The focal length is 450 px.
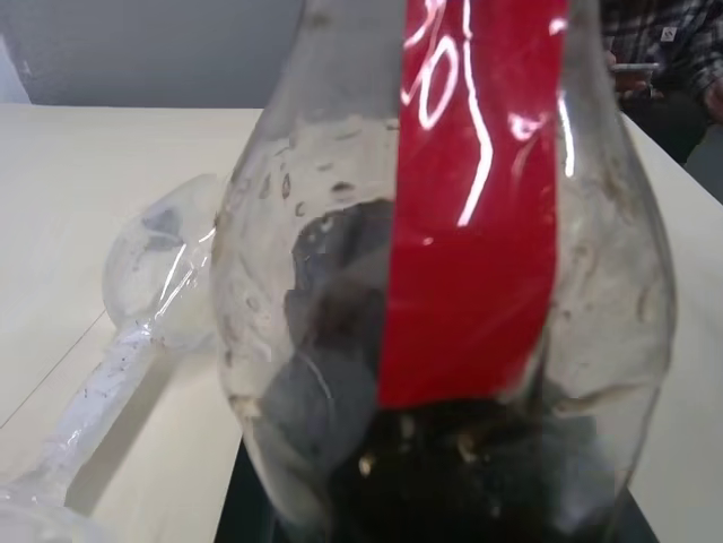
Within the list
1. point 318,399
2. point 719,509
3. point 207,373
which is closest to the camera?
point 318,399

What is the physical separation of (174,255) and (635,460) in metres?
0.210

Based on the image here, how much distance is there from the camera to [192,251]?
201 mm

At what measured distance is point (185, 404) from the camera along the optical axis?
0.200 metres

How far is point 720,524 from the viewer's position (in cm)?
15.6

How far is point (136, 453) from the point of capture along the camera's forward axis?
18.2 centimetres

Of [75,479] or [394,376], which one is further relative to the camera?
[75,479]

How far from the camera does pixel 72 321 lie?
0.811ft

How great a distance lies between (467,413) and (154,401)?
180 mm

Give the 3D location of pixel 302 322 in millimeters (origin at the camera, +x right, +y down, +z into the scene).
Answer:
(-17, 14, 131)

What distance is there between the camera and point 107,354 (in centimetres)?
17.3

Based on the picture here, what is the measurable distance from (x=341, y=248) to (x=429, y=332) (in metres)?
0.065

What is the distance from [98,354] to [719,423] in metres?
0.288

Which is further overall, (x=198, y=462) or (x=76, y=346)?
(x=76, y=346)

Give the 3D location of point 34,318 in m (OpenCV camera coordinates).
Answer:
(-0.184, 0.024, 0.252)

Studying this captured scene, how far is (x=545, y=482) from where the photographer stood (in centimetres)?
6.0

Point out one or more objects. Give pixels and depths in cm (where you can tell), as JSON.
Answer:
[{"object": "dark drink", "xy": [453, 475], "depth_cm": 5.8}, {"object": "bottle", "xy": [473, 226]}]

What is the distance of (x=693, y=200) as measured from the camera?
320 millimetres
